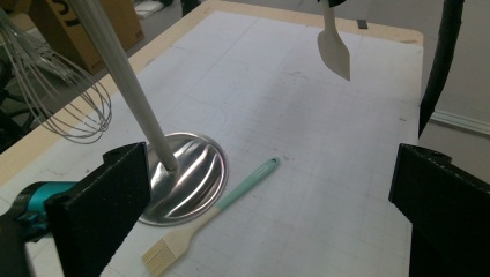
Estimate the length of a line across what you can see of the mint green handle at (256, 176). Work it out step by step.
Real size ~ 10.4 cm
Edge pixels: (218, 208), (278, 159)
Size in pixels = sqrt((278 - 218)**2 + (208 - 159)**2) = 77 px
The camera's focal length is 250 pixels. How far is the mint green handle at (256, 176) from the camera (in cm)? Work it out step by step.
Depth = focal length * real size / size in pixels = 250 * 10.4 / 77 = 33.8 cm
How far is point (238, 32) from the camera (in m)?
0.58
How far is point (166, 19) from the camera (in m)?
2.00
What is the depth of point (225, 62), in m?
0.51
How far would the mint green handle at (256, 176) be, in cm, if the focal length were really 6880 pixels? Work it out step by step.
Depth = focal length * real size / size in pixels = 6880 * 10.4 / 77 = 929.2 cm
